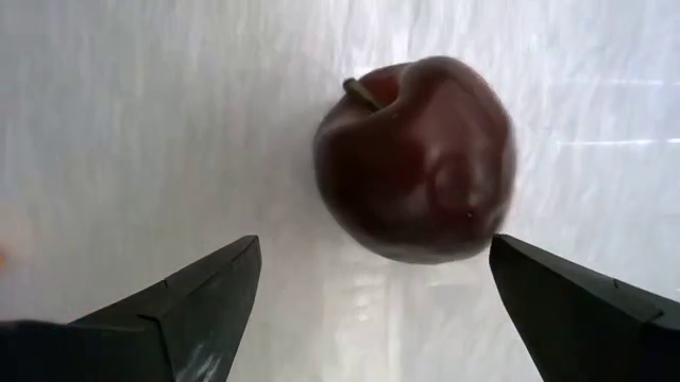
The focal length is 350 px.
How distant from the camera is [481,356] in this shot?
0.597ft

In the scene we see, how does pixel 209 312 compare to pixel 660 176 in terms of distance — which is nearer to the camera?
pixel 209 312

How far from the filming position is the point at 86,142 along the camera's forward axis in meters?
0.15

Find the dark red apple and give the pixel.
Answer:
(417, 159)

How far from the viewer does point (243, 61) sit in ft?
0.51

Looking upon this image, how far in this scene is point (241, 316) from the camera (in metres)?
0.09

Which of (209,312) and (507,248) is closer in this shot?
(209,312)

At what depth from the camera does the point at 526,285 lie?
0.09m

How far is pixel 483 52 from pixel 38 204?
0.22m

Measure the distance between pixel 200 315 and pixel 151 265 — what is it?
0.11 metres

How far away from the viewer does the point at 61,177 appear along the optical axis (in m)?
0.15

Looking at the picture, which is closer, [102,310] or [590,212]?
[102,310]

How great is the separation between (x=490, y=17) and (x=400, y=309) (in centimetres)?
14.8

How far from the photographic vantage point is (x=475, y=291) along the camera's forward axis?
17.7cm

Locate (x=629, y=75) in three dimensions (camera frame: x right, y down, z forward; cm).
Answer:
(14.3, -5.9, 17.0)

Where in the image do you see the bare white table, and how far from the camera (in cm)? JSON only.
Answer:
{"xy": [129, 118], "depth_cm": 15.3}

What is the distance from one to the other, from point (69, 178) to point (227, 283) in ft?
0.40

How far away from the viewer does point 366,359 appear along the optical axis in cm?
17.7

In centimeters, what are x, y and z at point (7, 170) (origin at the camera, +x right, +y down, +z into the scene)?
(-14.9, -1.0, 15.1)
